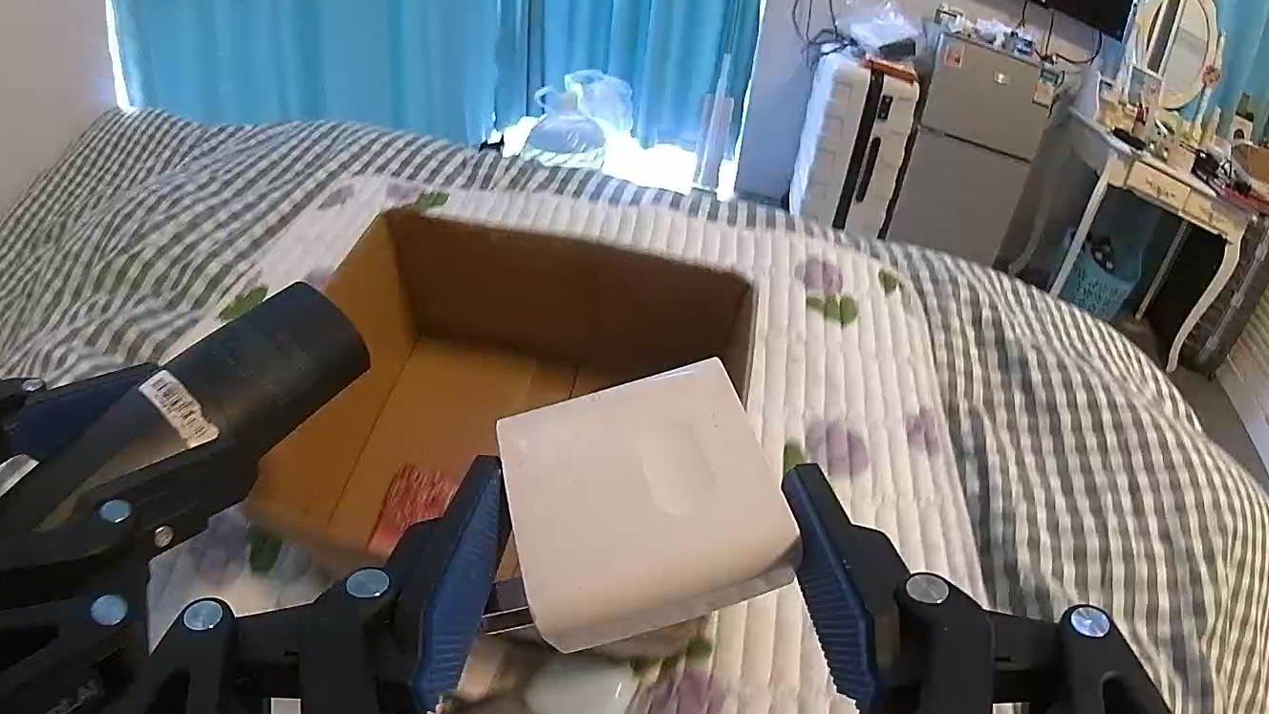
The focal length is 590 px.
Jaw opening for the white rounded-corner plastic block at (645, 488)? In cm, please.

4.9

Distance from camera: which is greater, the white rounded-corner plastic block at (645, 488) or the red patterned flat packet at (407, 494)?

red patterned flat packet

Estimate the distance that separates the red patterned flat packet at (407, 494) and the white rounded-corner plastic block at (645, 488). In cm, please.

26.0

